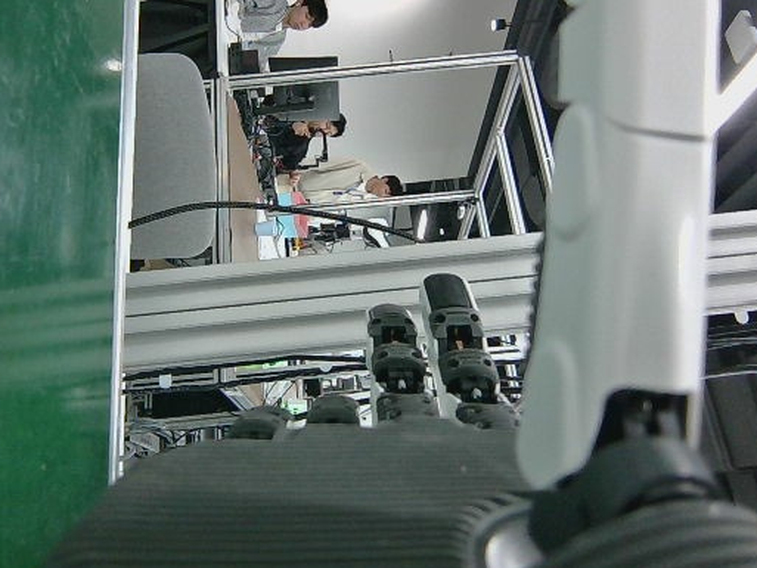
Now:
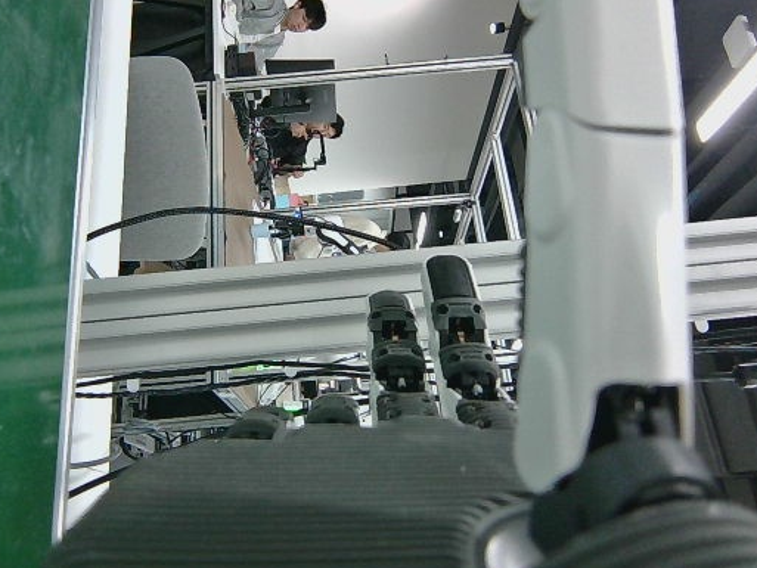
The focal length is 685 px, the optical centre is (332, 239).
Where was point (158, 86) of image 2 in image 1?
[167, 83]
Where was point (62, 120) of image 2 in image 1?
[107, 108]
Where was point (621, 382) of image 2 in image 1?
on the gripper
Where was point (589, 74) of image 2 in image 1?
moved
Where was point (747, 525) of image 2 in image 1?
on the gripper
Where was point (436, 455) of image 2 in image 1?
on the gripper
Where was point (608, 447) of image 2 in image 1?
on the gripper
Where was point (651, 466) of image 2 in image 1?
on the gripper
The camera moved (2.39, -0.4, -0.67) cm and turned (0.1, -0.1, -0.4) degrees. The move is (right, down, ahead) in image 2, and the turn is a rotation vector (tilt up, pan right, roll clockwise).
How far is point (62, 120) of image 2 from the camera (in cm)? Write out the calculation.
In image 1: (107, 108)
Lens distortion: small
Corrected for the turn = (107, 108) rotated by (-0.1, 0.1, 0.4) degrees = (109, 108)
Shift in x = 109 - 62 = 47 px
Pixels from centre = 109 - 332 = -223 px
Depth = (focal length × move right - pixels from centre × move ahead) / shift = (685 × 2.39 - (-223) × (-0.67)) / 47 = (1637.15 - 149.41) / 47 = 1487.74 / 47 = 31.7 cm
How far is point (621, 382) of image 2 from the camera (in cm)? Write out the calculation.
In image 1: it moves with the camera, so can't triangulate
Estimated depth ≈ 6.6 cm
